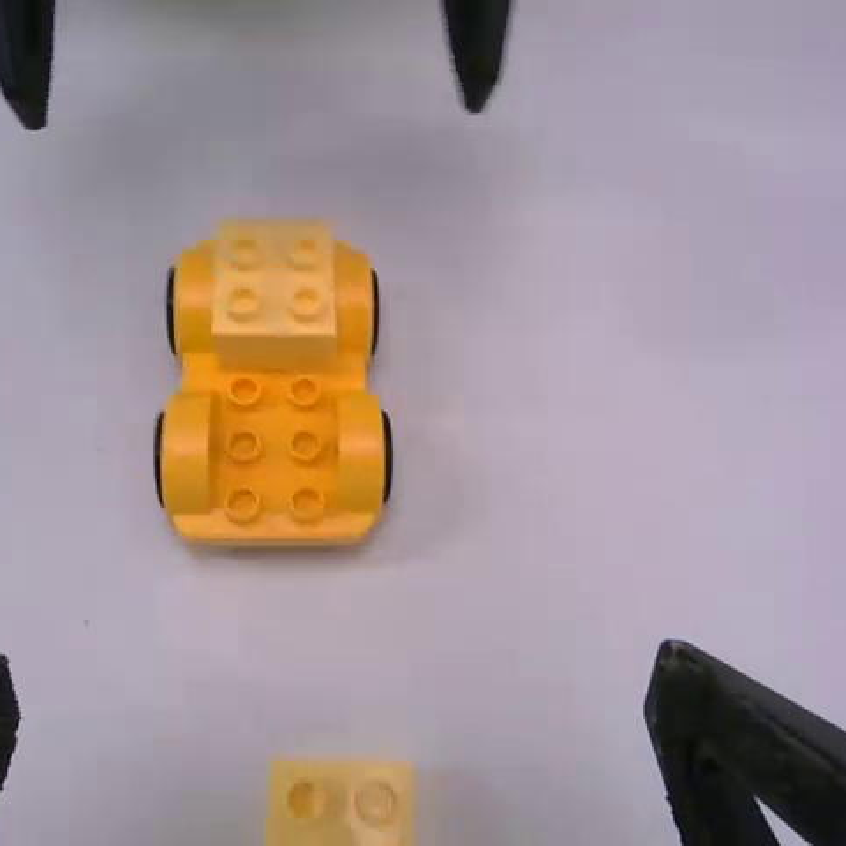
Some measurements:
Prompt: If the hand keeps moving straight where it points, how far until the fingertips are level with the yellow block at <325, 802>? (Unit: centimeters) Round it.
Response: 3

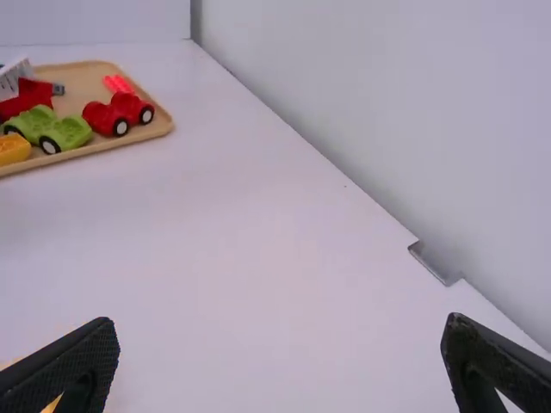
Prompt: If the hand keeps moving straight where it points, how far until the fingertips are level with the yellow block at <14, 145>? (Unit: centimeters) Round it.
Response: 32

